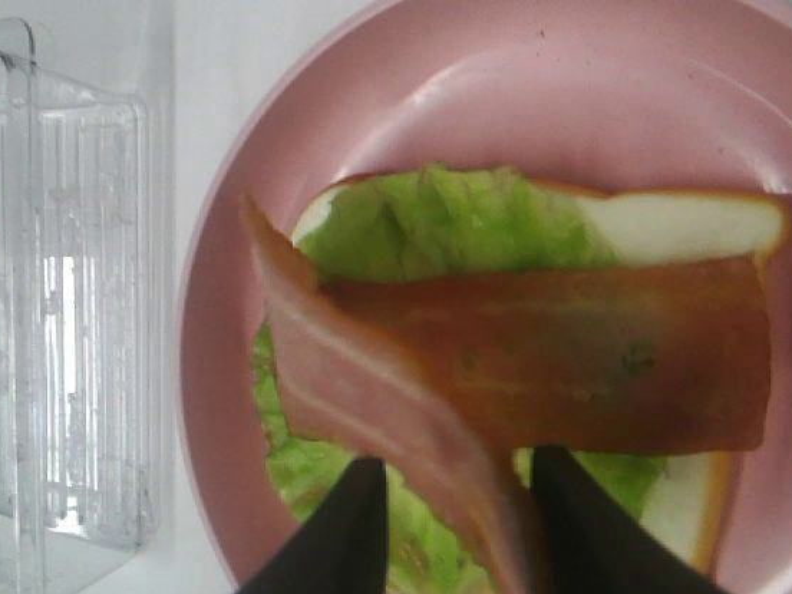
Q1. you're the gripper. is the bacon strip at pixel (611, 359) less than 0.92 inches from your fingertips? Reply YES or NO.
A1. NO

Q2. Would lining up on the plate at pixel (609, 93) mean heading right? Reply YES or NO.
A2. YES

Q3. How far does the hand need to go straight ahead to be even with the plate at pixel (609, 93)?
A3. 8.5 centimetres

